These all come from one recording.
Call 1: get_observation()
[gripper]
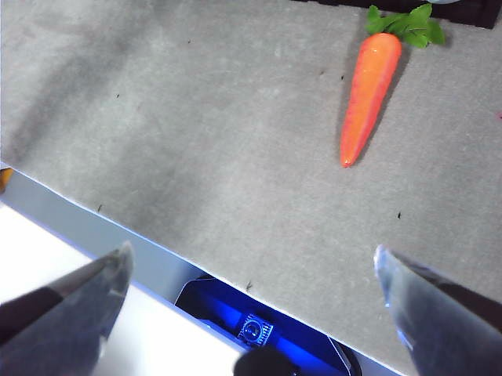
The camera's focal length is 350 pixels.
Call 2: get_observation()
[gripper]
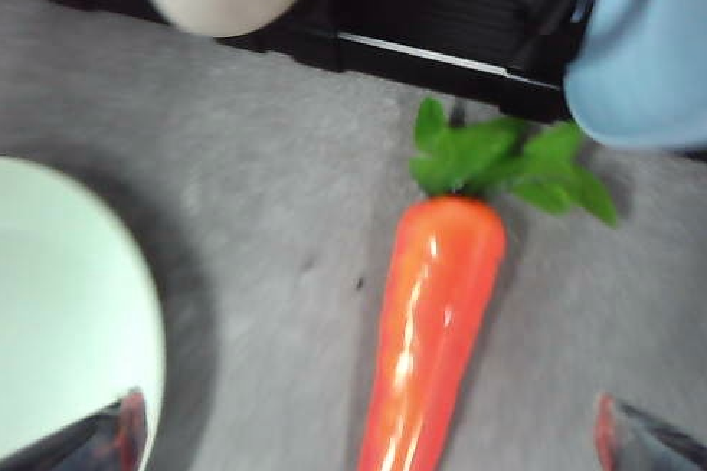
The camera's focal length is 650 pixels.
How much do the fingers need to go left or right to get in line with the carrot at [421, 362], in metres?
Right 0.017 meters
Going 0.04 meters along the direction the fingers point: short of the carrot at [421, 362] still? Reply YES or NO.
YES
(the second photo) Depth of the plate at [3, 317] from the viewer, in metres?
Roughly 0.293 meters
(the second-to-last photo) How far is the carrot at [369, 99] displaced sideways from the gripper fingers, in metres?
Right 0.112 meters
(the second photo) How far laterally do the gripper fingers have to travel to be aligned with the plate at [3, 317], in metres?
Left 0.166 meters
